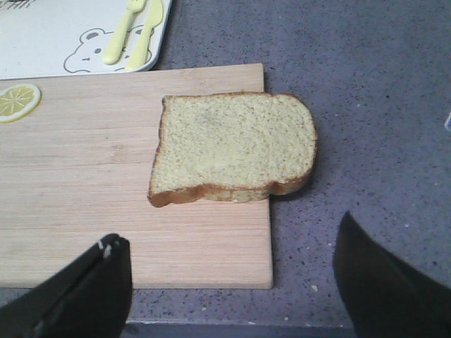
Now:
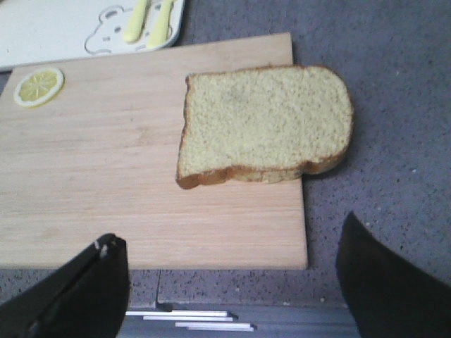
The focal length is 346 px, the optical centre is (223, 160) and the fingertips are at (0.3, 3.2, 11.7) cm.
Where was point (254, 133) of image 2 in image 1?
[225, 154]
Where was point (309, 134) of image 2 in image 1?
[276, 156]
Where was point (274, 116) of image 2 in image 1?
[244, 139]
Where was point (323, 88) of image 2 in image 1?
[290, 115]
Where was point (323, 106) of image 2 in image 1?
[290, 131]
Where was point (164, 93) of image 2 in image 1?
[140, 113]
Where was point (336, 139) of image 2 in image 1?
[301, 161]
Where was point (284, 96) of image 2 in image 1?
[254, 120]
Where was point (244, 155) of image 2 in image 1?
[215, 174]
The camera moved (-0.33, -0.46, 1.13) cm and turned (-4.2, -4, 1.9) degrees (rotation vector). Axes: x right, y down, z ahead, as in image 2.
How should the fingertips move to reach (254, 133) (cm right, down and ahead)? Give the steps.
Match in image 1: (225, 154)
Lens distortion: small
Corrected for the turn = (225, 154) rotated by (4.2, 4, -1.9) degrees = (249, 128)
Parallax in x = 249 − 254 = -5 px, too small to triangulate
Depth by eye ≈ 28.1 cm
Right of the camera = (x − centre x) × depth / focal length = (254 − 223) × 28.1 / 346 = 2.5 cm
Down from the camera = (y − centre y) × depth / focal length = (133 − 160) × 28.1 / 346 = -2.2 cm
From the fingertips = (right, down, depth) − fingertips = (2.5, -2.2, 28.1) − (0.3, 3.2, 11.7) = (2.2, -5.4, 16.4) cm
Between the fingers? no
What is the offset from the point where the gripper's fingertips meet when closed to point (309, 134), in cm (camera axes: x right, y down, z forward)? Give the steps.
Match in image 1: (276, 156)
Lens distortion: small
Corrected for the turn = (276, 156) rotated by (4.2, 4, -1.9) degrees = (301, 128)
Parallax in x = 301 − 309 = -8 px, too small to triangulate
Depth by eye ≈ 27.0 cm
Right of the camera = (x − centre x) × depth / focal length = (309 − 223) × 27.0 / 346 = 6.7 cm
Down from the camera = (y − centre y) × depth / focal length = (134 − 160) × 27.0 / 346 = -2.0 cm
From the fingertips = (right, down, depth) − fingertips = (6.7, -2.0, 27.0) − (0.3, 3.2, 11.7) = (6.4, -5.2, 15.3) cm
Between the fingers? no
